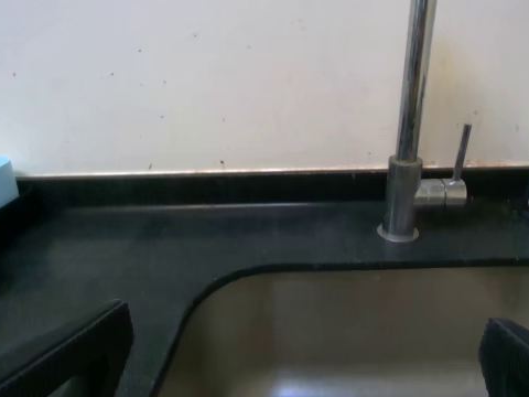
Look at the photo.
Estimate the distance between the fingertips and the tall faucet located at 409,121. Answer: approx 311 mm
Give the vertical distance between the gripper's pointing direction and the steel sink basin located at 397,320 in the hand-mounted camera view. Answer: 234 mm down in the tool frame.
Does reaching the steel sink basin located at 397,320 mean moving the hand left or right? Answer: Going by the photo, right.
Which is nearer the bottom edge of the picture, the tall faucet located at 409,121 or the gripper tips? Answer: The gripper tips are closer to the bottom edge than the tall faucet located at 409,121.
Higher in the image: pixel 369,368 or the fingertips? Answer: The fingertips are higher in the image.
